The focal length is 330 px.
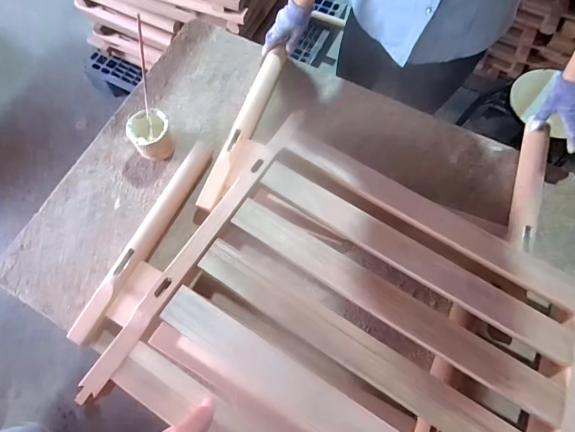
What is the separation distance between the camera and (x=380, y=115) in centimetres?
79.9

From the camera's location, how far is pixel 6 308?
1273mm

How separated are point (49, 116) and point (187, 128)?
135.7cm

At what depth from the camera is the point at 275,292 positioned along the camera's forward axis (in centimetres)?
53.6

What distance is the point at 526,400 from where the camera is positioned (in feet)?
1.747

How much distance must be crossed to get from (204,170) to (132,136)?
6.65 inches

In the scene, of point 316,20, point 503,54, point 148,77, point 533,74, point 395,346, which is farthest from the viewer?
point 316,20

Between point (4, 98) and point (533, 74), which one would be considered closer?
point (533, 74)

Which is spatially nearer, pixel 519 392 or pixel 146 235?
pixel 519 392

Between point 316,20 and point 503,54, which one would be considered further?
point 316,20

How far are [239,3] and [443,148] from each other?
2.279 feet

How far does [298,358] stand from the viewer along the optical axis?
62.6 cm

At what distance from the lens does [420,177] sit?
758 millimetres

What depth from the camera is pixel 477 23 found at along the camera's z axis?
2.337ft

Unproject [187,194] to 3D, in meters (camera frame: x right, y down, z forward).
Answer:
(-0.219, -0.047, 0.693)

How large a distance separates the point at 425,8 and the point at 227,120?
0.465 m

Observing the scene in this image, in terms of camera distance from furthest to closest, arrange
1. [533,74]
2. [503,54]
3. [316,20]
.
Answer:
[316,20] → [503,54] → [533,74]

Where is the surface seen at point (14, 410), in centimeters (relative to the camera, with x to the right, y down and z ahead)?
(-108.2, 76.8, 119.4)

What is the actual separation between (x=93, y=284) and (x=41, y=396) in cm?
101.6

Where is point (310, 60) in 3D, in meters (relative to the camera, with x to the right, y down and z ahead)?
(0.105, -0.764, 1.624)

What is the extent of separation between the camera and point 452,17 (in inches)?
27.54

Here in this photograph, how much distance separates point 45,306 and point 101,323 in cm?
13.9

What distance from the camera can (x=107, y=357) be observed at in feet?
1.457
